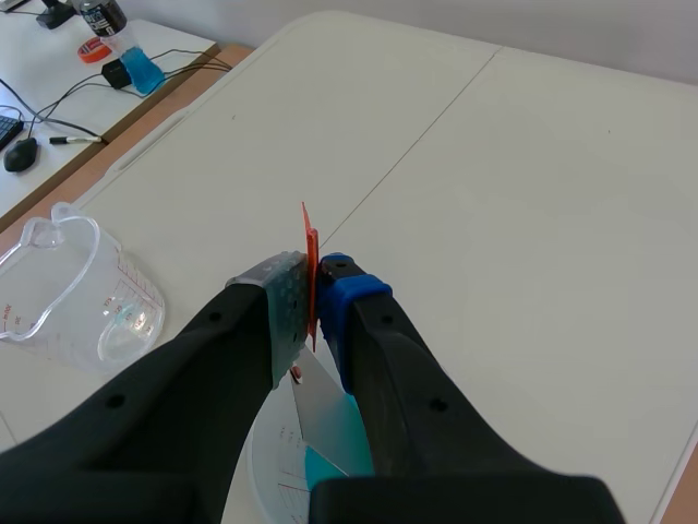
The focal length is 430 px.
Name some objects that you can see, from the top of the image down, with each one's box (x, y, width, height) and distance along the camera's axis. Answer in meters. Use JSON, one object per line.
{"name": "clear bottle with blue liquid", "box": [77, 0, 89, 95], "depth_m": 0.805}
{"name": "black power adapter", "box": [101, 59, 31, 29], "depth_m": 0.936}
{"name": "clear plastic measuring cup", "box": [0, 203, 164, 170], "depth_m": 0.241}

